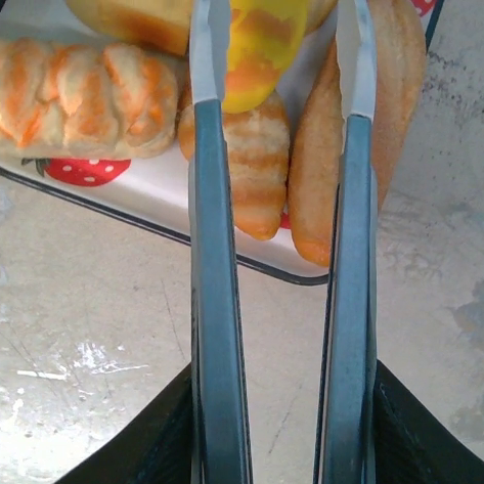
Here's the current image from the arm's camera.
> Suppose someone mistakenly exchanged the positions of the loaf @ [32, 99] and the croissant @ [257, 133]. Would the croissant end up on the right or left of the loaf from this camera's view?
left
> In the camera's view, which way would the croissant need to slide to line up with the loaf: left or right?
left
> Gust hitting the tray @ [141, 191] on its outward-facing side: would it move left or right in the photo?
right
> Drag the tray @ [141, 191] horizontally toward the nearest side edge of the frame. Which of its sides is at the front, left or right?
left
